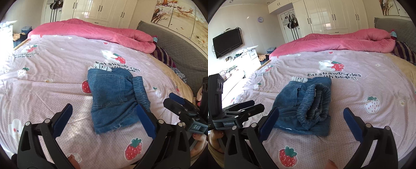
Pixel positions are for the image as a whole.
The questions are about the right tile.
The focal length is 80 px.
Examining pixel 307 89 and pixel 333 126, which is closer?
pixel 333 126

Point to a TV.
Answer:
[228, 42]

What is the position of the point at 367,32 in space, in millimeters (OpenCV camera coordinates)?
(675, -628, 637)

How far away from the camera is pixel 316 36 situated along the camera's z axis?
4.452ft

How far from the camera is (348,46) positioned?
0.592 metres

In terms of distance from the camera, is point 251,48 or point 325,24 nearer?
point 251,48

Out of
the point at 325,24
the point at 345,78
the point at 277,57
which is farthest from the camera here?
the point at 325,24

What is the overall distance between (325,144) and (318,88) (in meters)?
0.140

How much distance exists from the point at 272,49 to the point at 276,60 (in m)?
1.662

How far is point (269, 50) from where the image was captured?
2092mm

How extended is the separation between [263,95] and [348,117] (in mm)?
396

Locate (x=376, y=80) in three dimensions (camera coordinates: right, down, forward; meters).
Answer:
(0.269, -0.020, 0.253)

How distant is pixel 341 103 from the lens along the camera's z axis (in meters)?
0.220

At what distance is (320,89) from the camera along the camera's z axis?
0.681 feet

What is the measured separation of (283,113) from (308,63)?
404mm

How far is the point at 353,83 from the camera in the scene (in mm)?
283

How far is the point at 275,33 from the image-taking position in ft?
7.943

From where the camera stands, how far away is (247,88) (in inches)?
17.42
